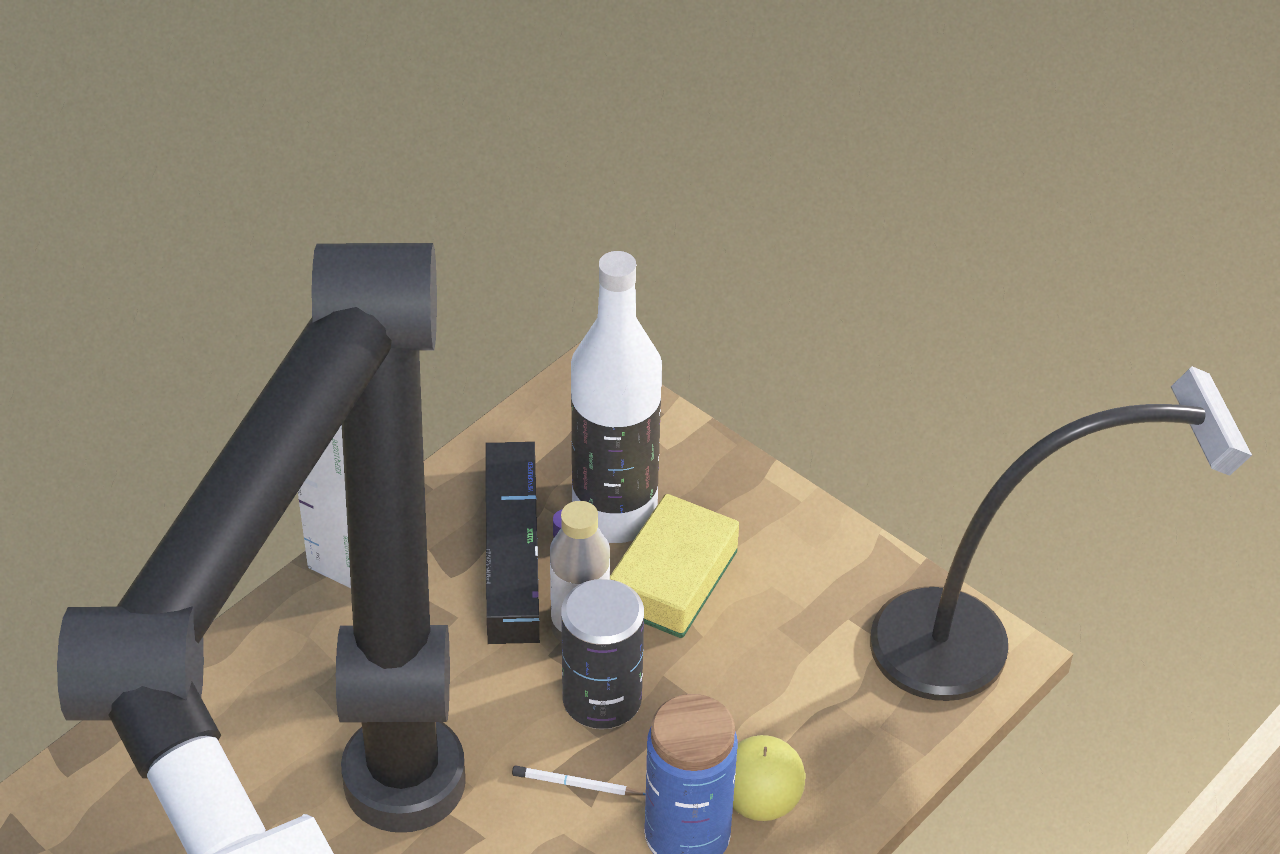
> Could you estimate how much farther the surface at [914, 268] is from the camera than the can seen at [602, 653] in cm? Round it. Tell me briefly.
Roughly 150 cm.
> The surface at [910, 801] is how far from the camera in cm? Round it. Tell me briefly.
Depth: 192 cm.
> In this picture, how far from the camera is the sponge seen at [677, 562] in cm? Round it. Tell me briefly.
Somewhere near 203 cm.
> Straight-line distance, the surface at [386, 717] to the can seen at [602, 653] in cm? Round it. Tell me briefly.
That's roughly 19 cm.
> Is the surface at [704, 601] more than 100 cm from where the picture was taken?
yep
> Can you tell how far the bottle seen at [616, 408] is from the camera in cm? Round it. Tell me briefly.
Roughly 197 cm.
